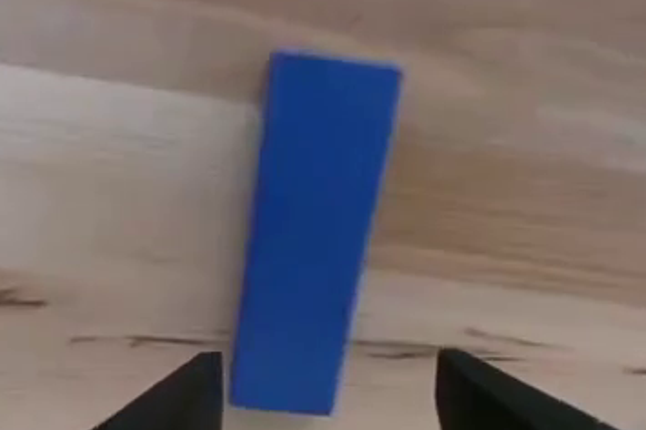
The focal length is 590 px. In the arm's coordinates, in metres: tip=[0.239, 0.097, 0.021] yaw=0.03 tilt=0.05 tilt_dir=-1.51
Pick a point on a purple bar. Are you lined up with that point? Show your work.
Purple bar: pixel (313, 232)
Spot straight below the gripper: (327, 303)
Offset right in the picture: about -0.003 m
Offset up in the picture: about 0.017 m
Picture right, in the arm's axes = (cos(yaw), sin(yaw)) = (cos(0.03), sin(0.03)) = (1.000, 0.030)
Picture up, in the arm's axes = (-sin(yaw), cos(yaw)) = (-0.030, 1.000)
Move = offset right * picture right + offset up * picture up = -0.003 * (1.000, 0.030) + 0.017 * (-0.030, 1.000) = (-0.004, 0.017) m
Target = tip + move = (0.239, 0.097) + (-0.004, 0.017) = (0.235, 0.114) m
Distance to move = sqrt((-0.004)^2 + 0.017^2) = 0.017 m
Lined up (within 0.02 m)? 0.017 < 0.02, so yes
